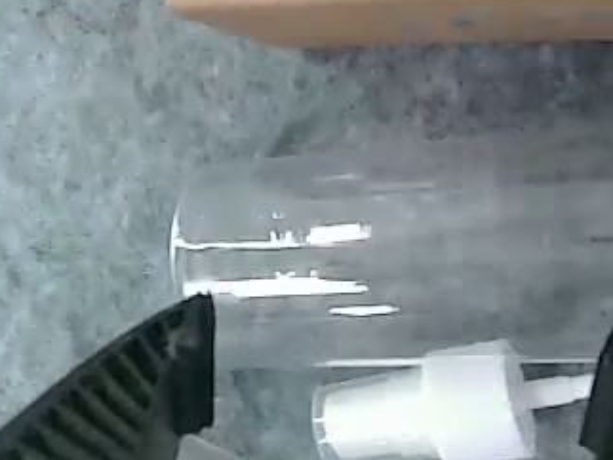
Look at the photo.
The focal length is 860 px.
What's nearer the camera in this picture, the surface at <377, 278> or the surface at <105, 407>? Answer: surface at <105, 407>
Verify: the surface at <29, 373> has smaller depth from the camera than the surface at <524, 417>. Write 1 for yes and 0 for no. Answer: 0
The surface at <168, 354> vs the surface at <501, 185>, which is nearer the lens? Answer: surface at <168, 354>
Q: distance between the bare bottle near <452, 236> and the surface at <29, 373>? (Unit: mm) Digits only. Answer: 117
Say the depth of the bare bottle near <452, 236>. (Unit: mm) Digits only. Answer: 183
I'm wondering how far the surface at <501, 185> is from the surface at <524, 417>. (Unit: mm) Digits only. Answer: 47
